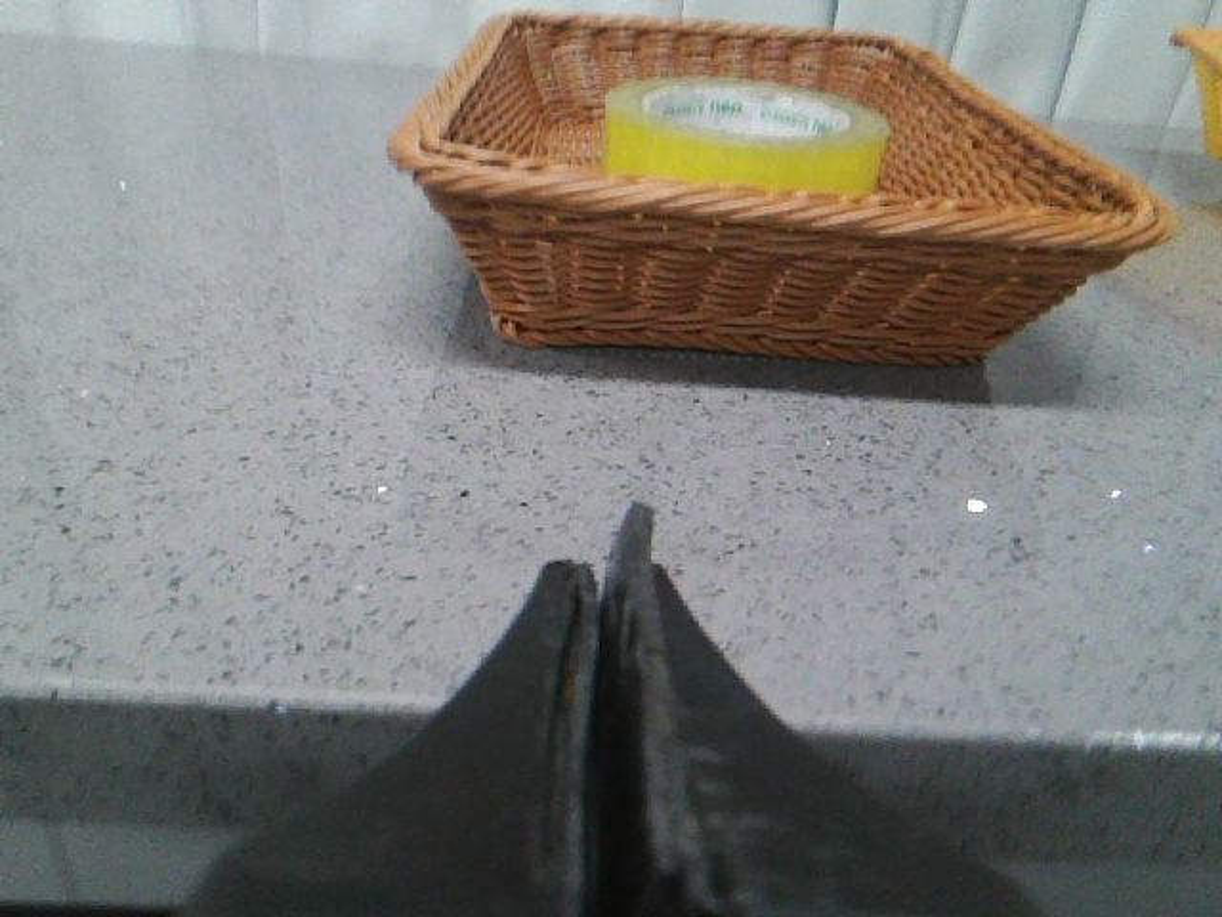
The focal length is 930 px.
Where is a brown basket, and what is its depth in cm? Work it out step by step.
Pixel: (766, 289)
Edges: (409, 172), (1170, 211)
Size in pixels = sqrt((1170 - 409)^2 + (211 - 172)^2) = 762 px
Real size: about 22.7 cm
Distance from the camera = focal length * real size / size in pixels = 930 * 22.7 / 762 = 27.7 cm
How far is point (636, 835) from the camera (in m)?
0.068
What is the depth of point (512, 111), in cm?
46.2
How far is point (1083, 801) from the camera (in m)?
0.193
